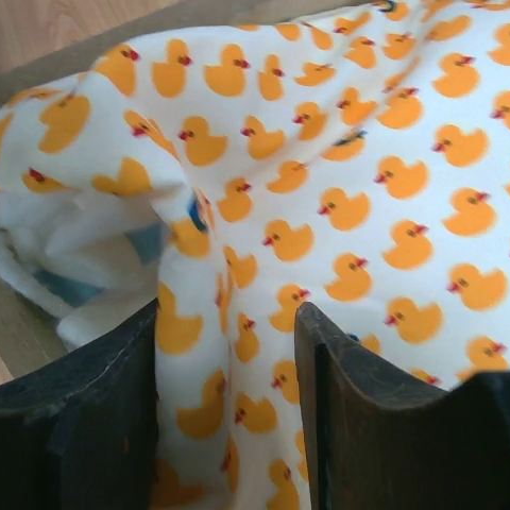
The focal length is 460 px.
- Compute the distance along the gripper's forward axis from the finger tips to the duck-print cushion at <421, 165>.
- Still 0.037 m.
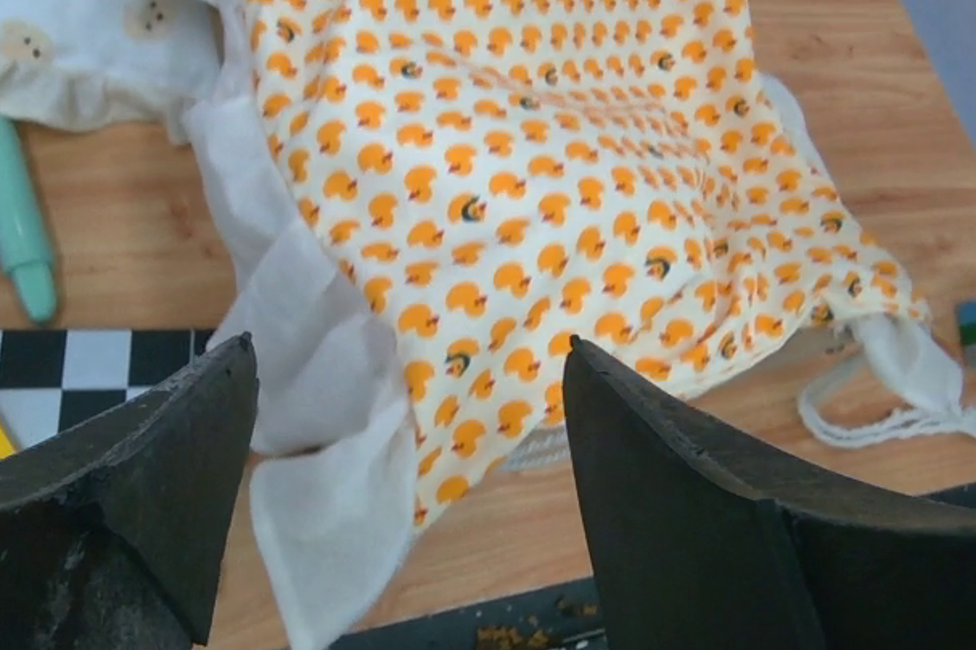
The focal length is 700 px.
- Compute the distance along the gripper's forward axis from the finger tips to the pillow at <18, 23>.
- Still 0.322 m.
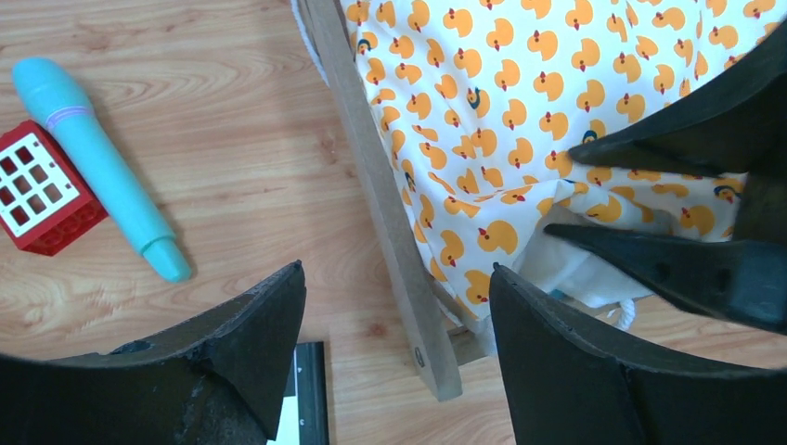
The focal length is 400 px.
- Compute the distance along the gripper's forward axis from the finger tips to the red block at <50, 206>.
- Still 0.129 m.
